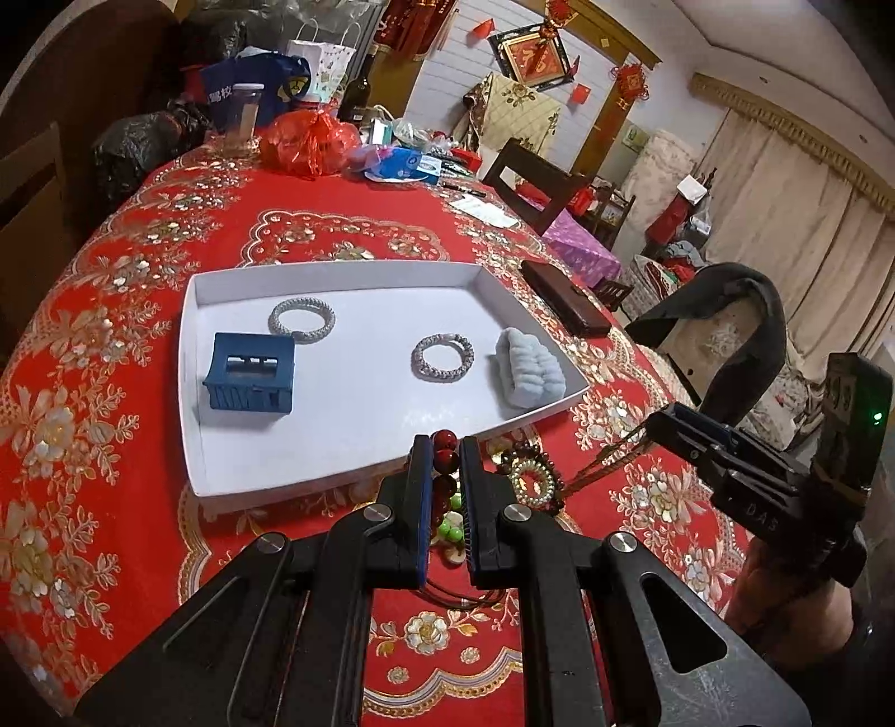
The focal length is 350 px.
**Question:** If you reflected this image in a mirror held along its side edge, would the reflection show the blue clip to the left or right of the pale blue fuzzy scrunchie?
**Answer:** right

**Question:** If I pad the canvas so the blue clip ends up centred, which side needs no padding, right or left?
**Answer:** right

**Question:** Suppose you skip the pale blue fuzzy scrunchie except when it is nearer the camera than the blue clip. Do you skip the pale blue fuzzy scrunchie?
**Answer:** yes

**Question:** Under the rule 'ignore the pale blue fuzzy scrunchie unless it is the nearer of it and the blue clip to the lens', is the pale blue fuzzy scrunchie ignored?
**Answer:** yes

